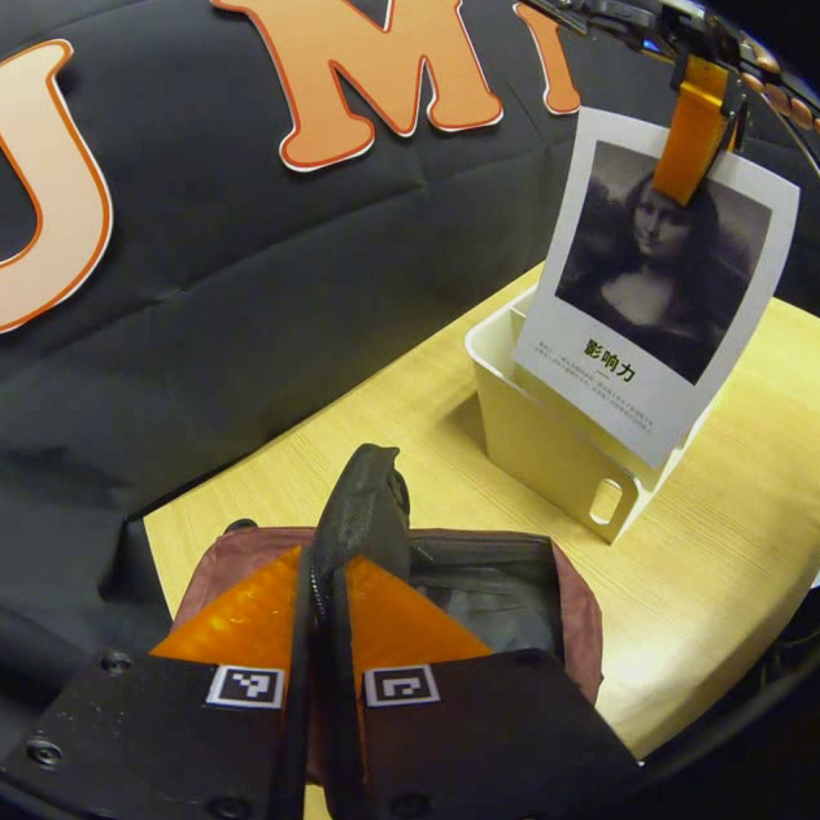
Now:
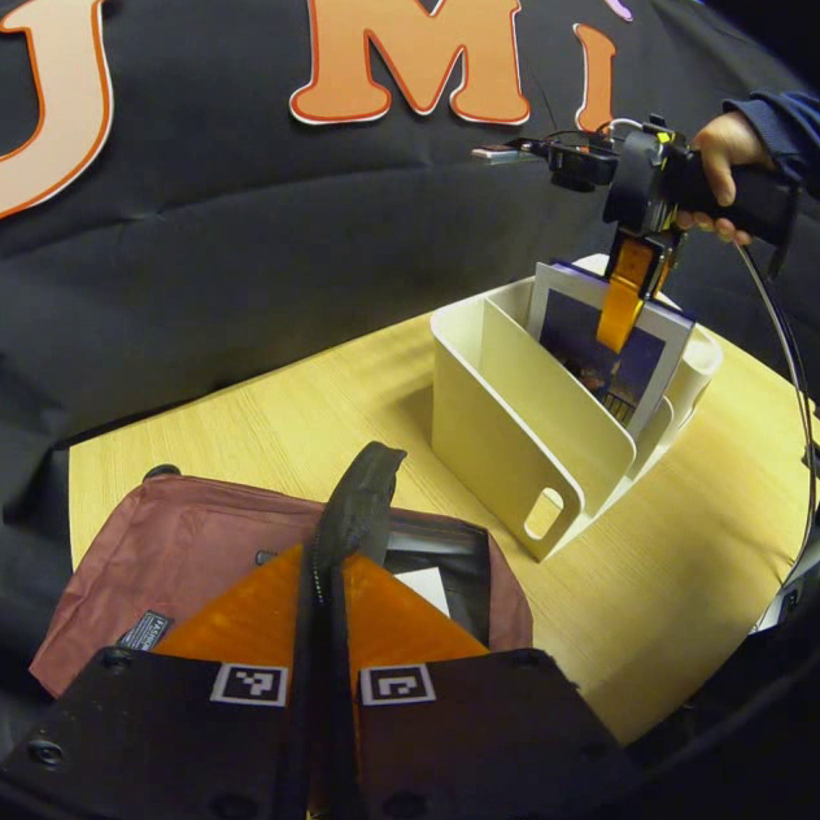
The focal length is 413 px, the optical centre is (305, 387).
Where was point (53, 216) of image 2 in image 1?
[79, 309]
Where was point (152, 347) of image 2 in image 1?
[204, 411]
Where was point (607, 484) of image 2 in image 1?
[661, 458]
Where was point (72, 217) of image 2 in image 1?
[97, 307]
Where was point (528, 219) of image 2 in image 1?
[526, 214]
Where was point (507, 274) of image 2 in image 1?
[518, 269]
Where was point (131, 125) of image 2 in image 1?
[130, 206]
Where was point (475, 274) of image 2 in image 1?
[488, 276]
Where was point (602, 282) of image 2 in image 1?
moved
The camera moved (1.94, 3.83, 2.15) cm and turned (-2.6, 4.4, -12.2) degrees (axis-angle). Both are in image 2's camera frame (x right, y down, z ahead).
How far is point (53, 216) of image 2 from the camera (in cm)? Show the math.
Match in image 1: (79, 309)
Lens distortion: too large to triangulate
Depth ≈ 32.0 cm
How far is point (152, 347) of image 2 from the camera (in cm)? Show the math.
Match in image 1: (204, 411)
Lens distortion: too large to triangulate
Depth ≈ 50.0 cm
